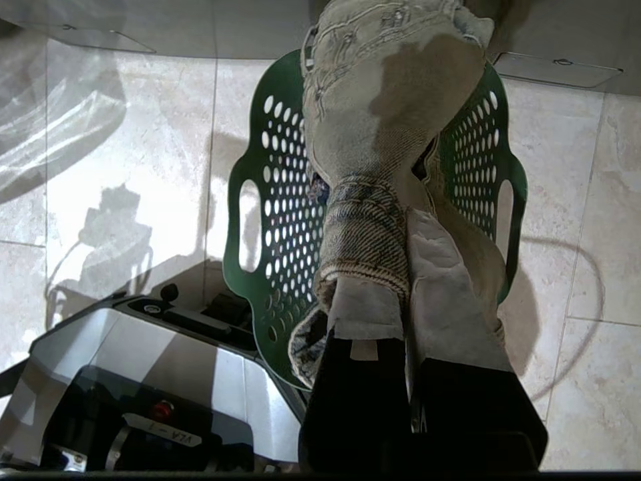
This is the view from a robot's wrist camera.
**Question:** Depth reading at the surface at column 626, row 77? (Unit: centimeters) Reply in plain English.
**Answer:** I'd say 54.6cm.

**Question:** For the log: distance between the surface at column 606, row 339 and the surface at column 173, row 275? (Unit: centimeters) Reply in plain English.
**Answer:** Close to 81.0cm.

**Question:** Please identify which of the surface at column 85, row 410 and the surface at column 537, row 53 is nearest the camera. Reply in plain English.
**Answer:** The surface at column 537, row 53, I think.

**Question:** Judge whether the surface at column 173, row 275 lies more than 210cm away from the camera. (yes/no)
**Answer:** No.

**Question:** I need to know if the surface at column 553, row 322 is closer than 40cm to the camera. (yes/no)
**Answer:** No.

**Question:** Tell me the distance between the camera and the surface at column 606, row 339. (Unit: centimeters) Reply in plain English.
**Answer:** It's 70.6cm away.

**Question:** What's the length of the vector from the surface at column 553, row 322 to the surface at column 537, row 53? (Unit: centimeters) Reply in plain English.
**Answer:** 45.2cm

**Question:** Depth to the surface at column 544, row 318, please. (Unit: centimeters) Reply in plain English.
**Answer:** 72.3cm, roughly.

